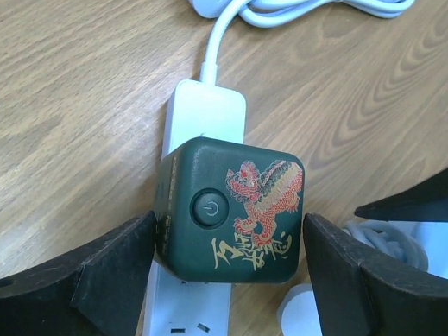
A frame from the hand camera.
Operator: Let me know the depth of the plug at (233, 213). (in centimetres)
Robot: 13.1 cm.
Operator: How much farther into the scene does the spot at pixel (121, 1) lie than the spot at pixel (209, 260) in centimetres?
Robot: 8.7 cm.
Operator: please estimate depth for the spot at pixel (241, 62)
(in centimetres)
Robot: 23.9 cm.
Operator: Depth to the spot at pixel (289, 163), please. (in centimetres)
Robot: 14.1 cm.
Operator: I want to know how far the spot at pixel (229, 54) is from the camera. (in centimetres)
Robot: 23.6 cm.
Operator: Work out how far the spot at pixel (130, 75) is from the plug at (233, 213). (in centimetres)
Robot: 12.3 cm.
